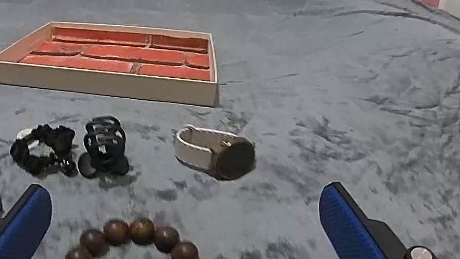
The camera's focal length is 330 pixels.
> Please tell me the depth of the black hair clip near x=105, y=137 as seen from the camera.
~269 mm
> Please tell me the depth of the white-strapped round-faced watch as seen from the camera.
~291 mm
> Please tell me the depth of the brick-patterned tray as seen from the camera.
~541 mm
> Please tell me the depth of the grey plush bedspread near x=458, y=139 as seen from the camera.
~318 mm
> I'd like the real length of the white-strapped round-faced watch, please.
~79 mm
